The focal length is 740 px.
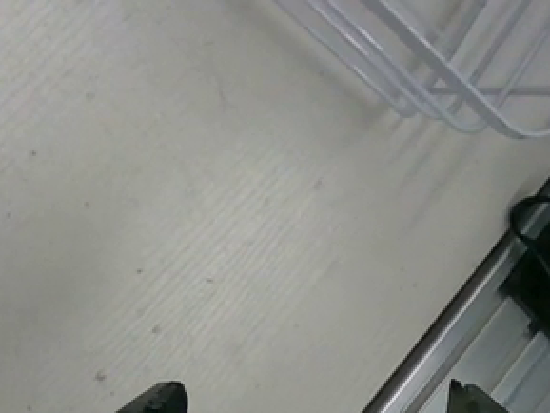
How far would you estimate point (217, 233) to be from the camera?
0.355 metres

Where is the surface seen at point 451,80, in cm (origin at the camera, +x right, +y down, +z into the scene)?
(6.2, -4.4, 26.3)

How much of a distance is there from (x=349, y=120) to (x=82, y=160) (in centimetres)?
12.9

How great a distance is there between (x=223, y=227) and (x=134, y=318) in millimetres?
59

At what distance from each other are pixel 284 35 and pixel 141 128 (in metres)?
0.082

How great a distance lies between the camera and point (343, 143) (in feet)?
1.234

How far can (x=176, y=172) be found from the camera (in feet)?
1.149

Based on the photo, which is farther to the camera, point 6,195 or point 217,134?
point 217,134

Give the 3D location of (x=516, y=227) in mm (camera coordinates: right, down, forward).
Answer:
(134, 11, 403)

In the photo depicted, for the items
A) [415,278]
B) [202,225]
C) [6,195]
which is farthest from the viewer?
[415,278]

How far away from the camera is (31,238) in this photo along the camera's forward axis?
33.0cm

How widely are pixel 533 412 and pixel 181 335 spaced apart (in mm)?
209

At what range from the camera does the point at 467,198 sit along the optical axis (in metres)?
0.398

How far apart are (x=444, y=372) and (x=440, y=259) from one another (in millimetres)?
61

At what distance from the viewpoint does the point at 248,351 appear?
359mm

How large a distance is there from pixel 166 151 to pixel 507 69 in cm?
19.1

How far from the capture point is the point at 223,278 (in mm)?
356

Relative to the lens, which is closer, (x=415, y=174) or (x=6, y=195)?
(x=6, y=195)

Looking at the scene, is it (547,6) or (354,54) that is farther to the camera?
(547,6)

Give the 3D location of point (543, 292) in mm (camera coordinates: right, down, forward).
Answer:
(150, 47, 401)

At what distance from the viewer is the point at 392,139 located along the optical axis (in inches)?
15.14

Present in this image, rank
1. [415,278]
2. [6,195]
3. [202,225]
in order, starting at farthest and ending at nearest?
[415,278], [202,225], [6,195]

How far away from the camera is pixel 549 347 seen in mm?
412
